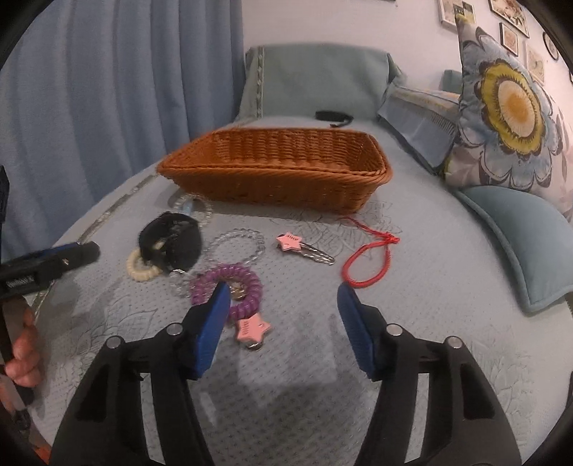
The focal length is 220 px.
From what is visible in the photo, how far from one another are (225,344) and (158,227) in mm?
119

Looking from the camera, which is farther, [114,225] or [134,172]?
[134,172]

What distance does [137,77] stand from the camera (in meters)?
0.44

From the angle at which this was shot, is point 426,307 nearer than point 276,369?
No

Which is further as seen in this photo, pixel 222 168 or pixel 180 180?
pixel 180 180

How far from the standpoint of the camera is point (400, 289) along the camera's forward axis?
0.17 metres

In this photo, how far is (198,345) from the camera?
66 millimetres

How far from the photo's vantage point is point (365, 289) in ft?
0.55

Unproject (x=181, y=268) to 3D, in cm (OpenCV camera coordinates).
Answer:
(-9.3, 3.2, 18.0)

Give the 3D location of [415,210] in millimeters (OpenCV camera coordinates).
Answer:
(183, -32, 270)

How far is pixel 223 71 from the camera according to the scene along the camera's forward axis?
0.91m

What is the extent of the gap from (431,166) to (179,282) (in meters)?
0.53

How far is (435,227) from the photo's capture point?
241 millimetres

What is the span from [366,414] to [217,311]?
109 mm

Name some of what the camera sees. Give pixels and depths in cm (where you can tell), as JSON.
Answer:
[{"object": "pink star clip", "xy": [253, 330], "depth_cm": 13.4}, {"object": "purple coil band", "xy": [229, 287]}, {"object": "red cord", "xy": [365, 262]}, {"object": "clear bead bracelet", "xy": [238, 244]}]

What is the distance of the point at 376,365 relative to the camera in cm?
6.0

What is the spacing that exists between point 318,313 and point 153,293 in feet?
0.47

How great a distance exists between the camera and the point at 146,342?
6.6 cm
